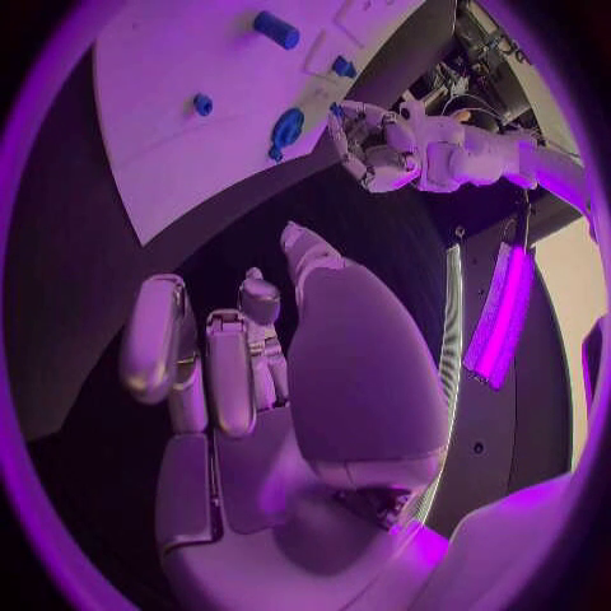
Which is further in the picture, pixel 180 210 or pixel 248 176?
pixel 248 176

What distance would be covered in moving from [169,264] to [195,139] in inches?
7.72

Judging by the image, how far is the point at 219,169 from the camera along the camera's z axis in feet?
0.631

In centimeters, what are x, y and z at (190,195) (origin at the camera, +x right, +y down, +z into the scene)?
(-14.7, -11.4, 18.2)

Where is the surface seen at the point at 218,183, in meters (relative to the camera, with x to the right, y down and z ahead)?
(-0.123, -0.142, 0.213)

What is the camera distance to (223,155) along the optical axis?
0.580 feet

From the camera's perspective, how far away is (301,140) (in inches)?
11.46

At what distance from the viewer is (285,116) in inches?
7.65

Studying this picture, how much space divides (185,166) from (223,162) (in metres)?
0.061

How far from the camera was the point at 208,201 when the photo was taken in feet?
0.745

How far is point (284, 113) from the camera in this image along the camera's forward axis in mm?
192

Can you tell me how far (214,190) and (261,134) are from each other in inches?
3.77

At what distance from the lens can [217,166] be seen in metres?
0.182

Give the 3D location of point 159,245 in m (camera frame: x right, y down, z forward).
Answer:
(-0.208, -0.069, 0.195)

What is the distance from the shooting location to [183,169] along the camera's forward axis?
0.466 ft

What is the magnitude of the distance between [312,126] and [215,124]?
0.224 metres

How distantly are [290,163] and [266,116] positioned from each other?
19.3 cm

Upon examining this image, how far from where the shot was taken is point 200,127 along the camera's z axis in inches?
4.65

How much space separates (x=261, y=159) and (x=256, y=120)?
0.085 meters
